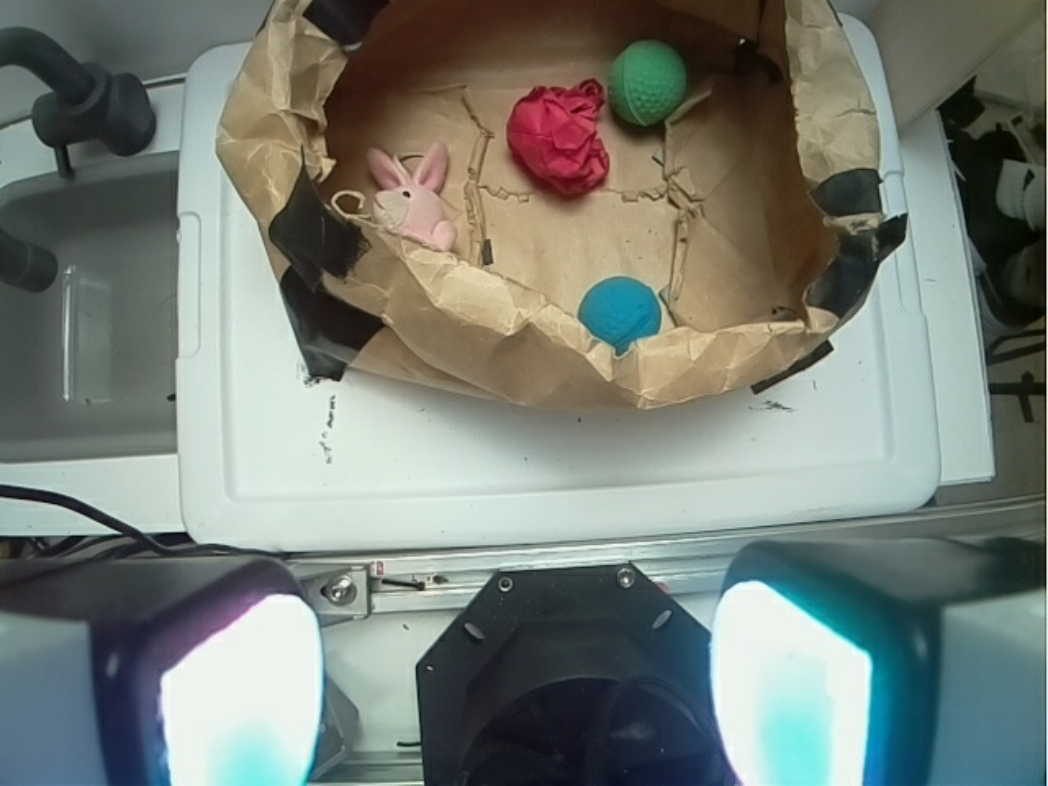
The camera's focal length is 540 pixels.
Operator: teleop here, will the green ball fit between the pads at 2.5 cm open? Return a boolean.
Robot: False
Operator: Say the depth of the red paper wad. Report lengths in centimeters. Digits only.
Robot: 26.1
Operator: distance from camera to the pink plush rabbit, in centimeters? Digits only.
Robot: 27.2
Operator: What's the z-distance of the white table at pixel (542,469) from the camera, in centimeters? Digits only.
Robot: 29.3
